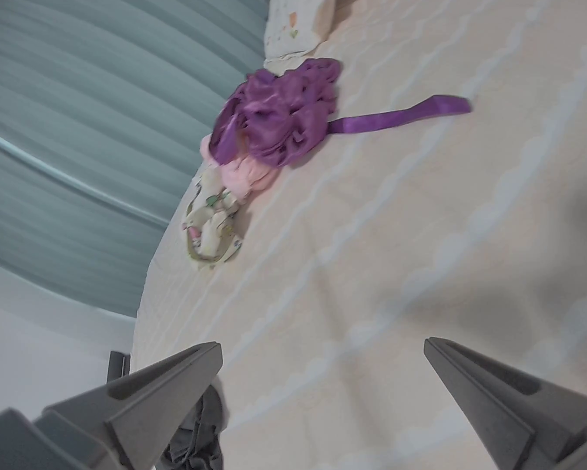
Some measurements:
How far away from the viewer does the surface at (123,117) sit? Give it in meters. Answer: 1.197 m.
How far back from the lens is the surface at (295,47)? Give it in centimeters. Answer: 53.8 cm.
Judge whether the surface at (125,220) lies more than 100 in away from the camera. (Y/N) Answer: N.
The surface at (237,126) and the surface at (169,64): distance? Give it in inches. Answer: 54.5 in.
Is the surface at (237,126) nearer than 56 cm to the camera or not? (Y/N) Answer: Y.
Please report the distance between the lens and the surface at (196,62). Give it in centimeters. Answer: 113.8 cm.
